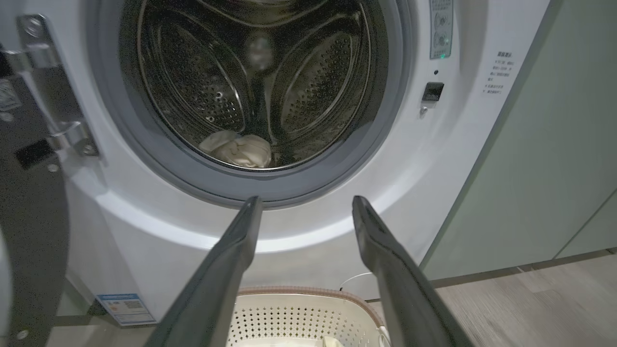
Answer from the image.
In this photo, does the spot at pixel (534, 312) lie less than 120 centimetres from the point the shot was taken from? Write 1 for yes and 0 for no.

1

distance from camera to the spot at pixel (405, 57)?

Around 24.4 centimetres

Measure how far the spot at pixel (238, 194) and the spot at pixel (405, 57) are from each other.

Around 26.5 centimetres

From the camera, how far is the spot at pixel (543, 297)?

Around 56.9 centimetres

Can you estimate how far the spot at pixel (520, 97) is from the spot at pixel (173, 280)?

Around 55.3 centimetres

